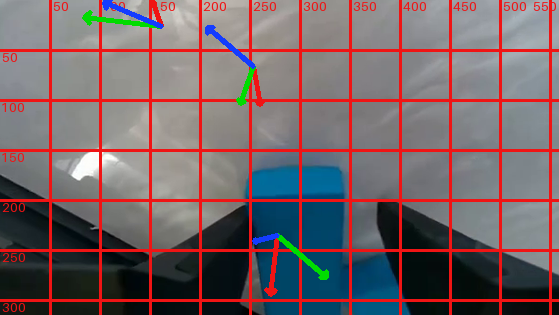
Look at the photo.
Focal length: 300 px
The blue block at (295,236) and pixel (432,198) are 47 mm apart.
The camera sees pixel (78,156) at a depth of 98 mm.
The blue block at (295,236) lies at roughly 90 mm from the camera.
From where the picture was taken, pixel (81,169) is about 101 mm away.
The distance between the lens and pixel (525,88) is 78 mm.
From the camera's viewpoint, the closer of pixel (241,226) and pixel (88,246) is pixel (241,226).
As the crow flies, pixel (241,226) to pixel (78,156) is 60 mm.
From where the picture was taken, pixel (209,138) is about 92 mm away.
